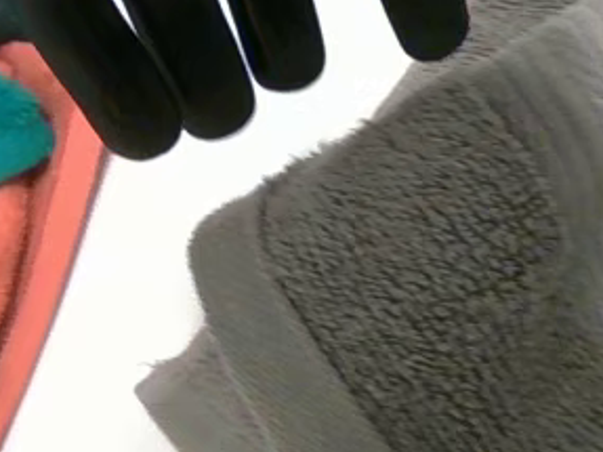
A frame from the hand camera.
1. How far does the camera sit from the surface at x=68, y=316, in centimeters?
roughly 29.6 centimeters
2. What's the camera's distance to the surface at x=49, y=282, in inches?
roughly 12.2 inches
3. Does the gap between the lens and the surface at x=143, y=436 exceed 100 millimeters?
yes
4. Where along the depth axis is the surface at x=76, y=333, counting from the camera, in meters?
roughly 0.290 meters
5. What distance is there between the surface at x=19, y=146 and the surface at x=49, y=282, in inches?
roughly 2.5 inches
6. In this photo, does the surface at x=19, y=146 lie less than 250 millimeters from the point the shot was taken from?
no
